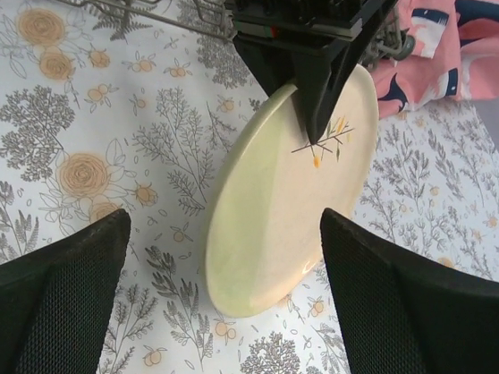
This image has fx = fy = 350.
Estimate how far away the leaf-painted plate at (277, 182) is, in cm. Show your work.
Physical size: about 19.2 cm
Edge pixels: (215, 305), (361, 67)
Size in pixels = sqrt((361 - 215)^2 + (305 - 67)^2) = 279 px
Distance = focal length * physical size / size in pixels = 350 * 19.2 / 279 = 24.1 cm
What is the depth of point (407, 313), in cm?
7.7
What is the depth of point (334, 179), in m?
0.29
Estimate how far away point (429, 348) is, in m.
0.07
